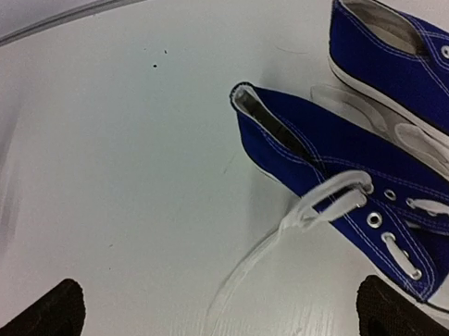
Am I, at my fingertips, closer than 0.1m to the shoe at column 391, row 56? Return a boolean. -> false
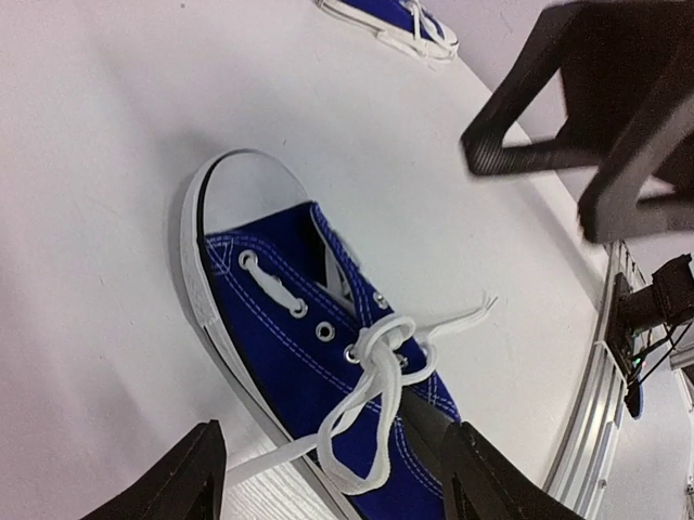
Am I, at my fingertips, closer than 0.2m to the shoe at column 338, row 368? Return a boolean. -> true
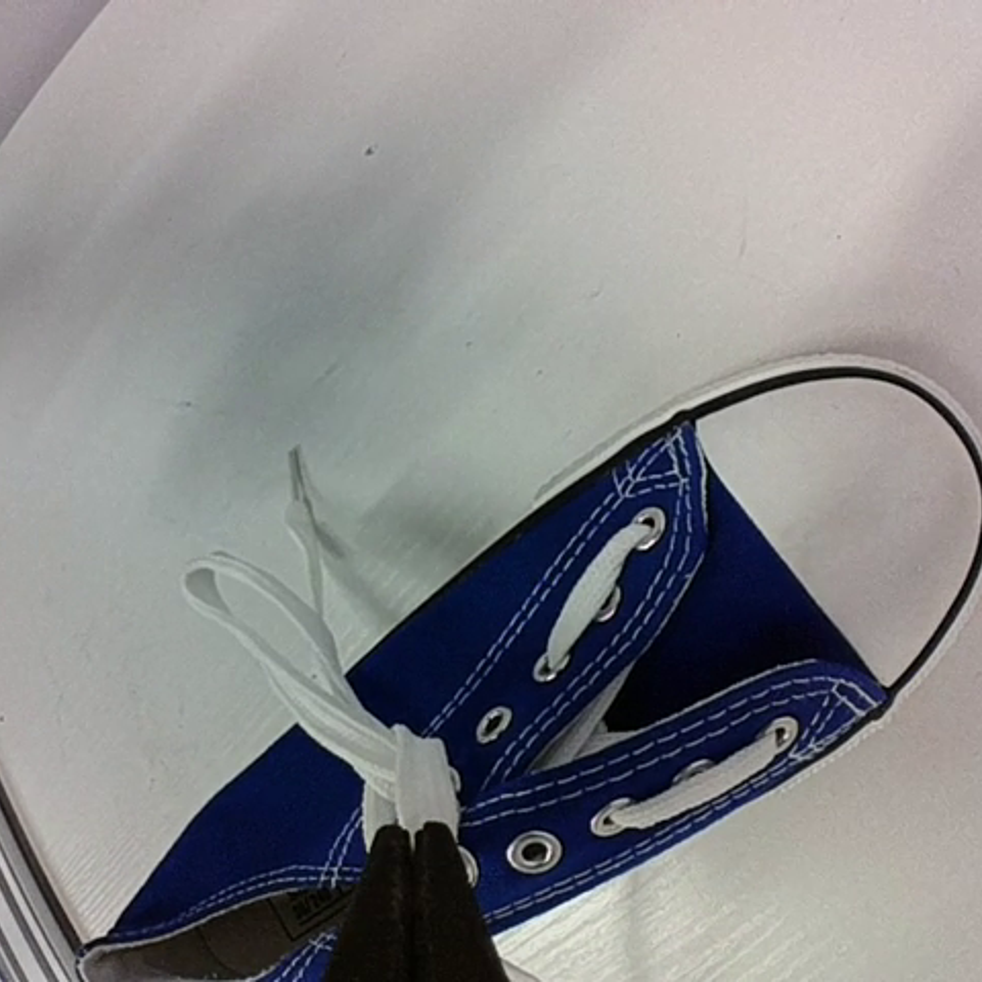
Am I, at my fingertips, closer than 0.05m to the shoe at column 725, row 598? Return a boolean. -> false
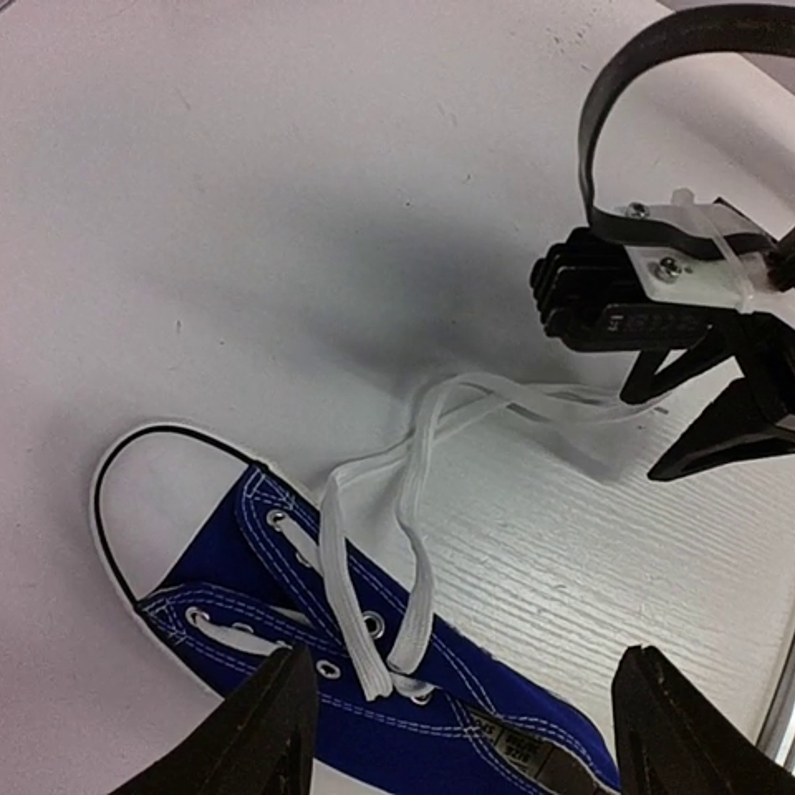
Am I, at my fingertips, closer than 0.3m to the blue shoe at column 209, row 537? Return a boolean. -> true
